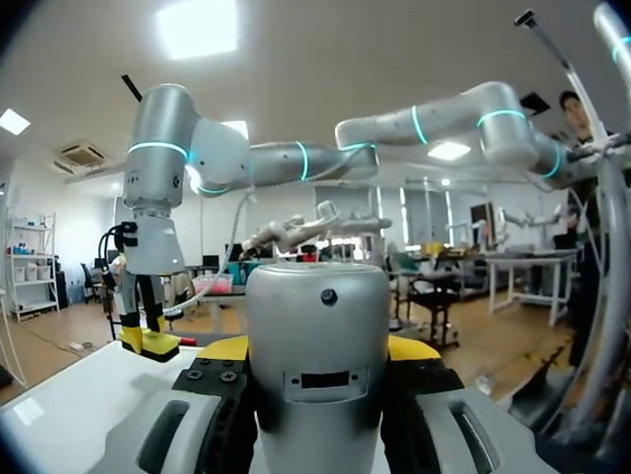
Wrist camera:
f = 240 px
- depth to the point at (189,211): 4.19 m.
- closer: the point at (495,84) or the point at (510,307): The point at (495,84).
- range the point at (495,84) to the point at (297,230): 1.32 m.
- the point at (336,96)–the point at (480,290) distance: 3.90 m.
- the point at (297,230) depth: 1.50 m.
